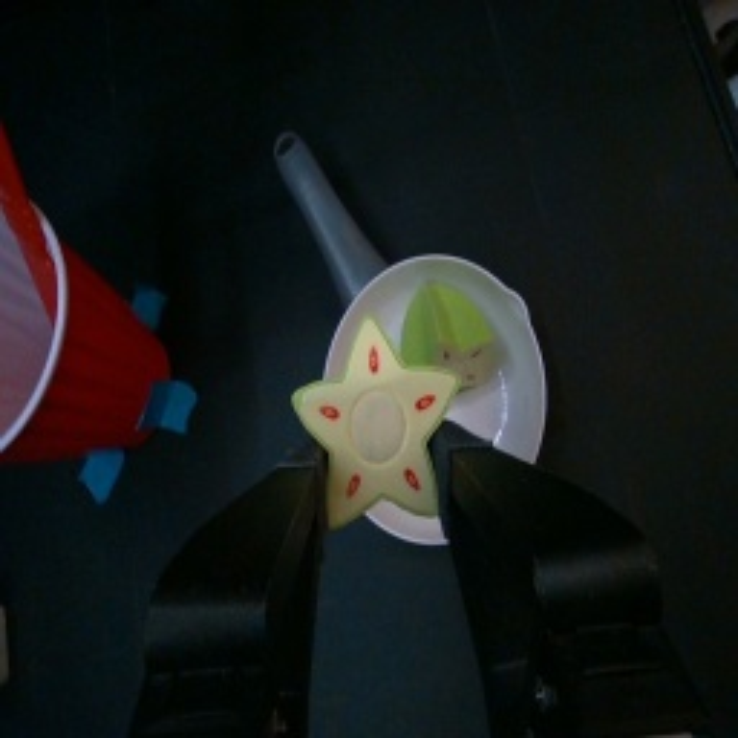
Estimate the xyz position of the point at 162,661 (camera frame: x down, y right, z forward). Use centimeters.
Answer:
(3.4, -3.2, 6.9)

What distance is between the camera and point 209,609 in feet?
0.229

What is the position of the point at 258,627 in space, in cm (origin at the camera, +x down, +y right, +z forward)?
(2.9, -1.7, 6.9)

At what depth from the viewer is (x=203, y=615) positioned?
0.070 metres

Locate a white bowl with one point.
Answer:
(497, 405)

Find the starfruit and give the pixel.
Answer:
(384, 442)

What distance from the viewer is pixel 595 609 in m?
0.071

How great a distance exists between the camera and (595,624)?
0.234 feet

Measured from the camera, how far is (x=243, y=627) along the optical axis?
6.9 cm

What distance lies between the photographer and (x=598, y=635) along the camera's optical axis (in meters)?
0.071

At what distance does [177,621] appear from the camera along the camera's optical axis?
70 millimetres

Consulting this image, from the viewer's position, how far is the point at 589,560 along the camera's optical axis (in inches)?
2.85
